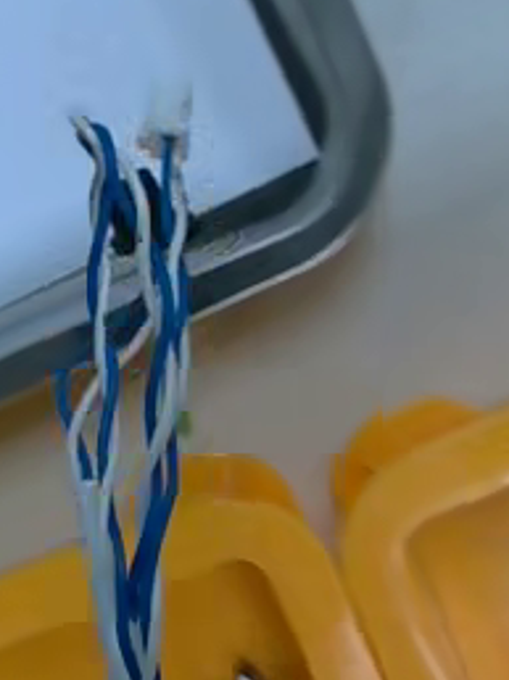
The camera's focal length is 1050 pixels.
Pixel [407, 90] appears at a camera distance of 29 cm.
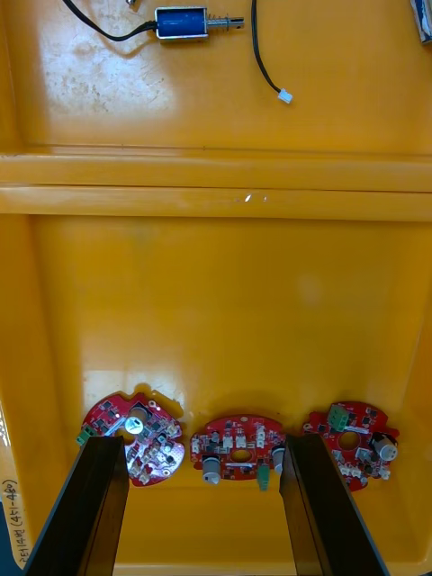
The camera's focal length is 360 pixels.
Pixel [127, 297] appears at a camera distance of 27 cm.
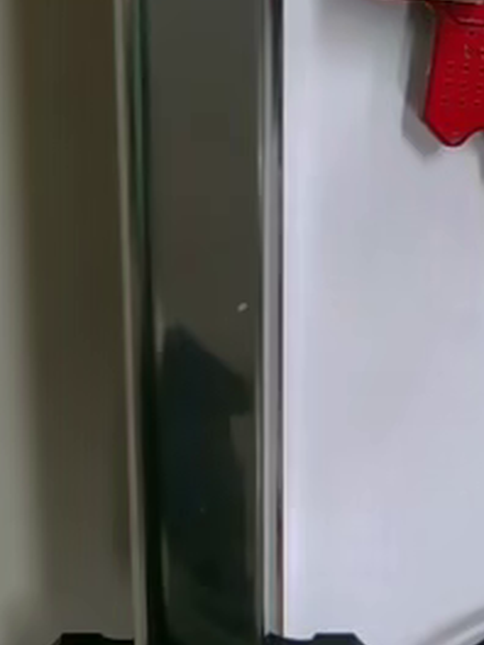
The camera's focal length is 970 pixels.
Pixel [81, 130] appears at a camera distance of 10 cm.
